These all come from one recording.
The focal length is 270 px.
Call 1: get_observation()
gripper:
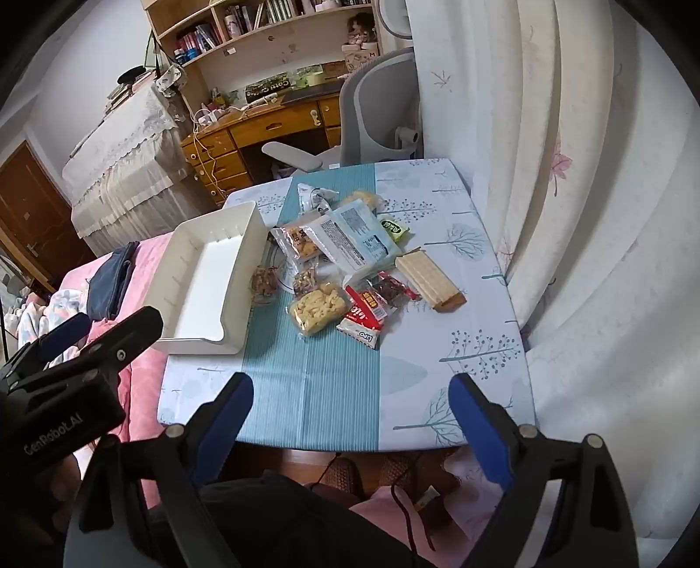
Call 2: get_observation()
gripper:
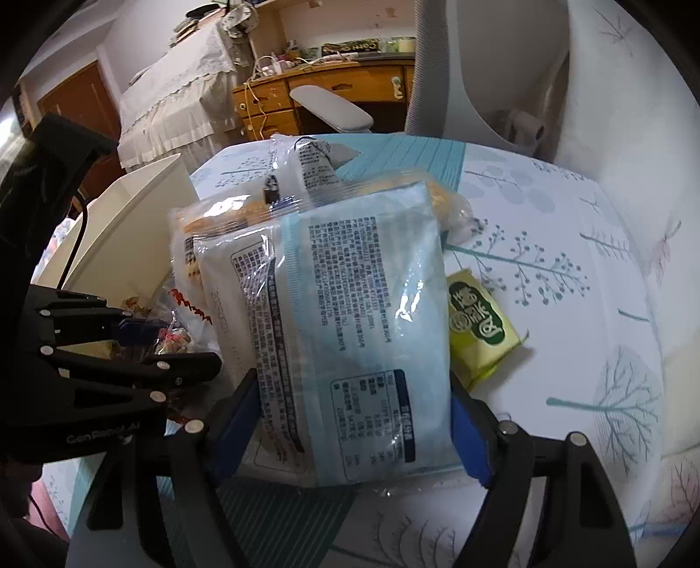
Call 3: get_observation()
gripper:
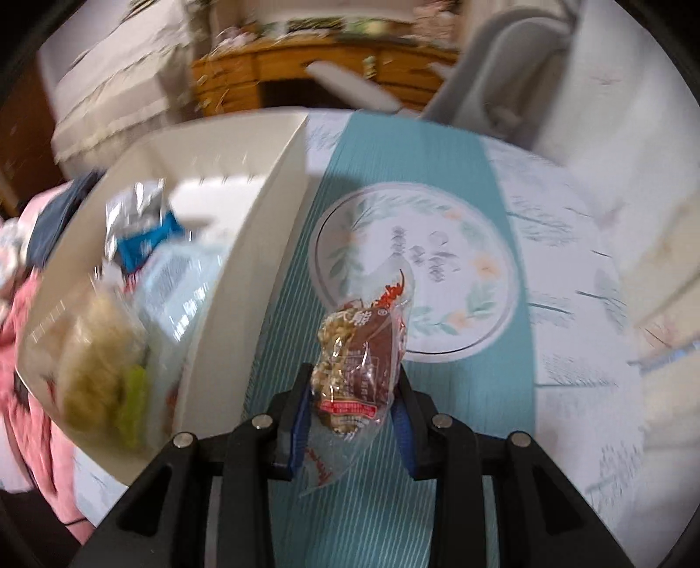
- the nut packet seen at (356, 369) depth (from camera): 8.8 cm
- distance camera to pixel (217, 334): 11.9 cm
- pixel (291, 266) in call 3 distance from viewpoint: 22.6 cm
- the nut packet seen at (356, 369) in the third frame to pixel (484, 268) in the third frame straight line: 20.0 cm
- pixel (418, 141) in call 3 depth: 33.6 cm
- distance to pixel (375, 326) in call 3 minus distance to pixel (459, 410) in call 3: -8.0 cm
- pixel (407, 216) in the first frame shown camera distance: 52.2 cm
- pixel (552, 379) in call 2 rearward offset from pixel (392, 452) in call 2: 2.5 cm
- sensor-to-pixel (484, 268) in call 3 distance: 23.4 cm
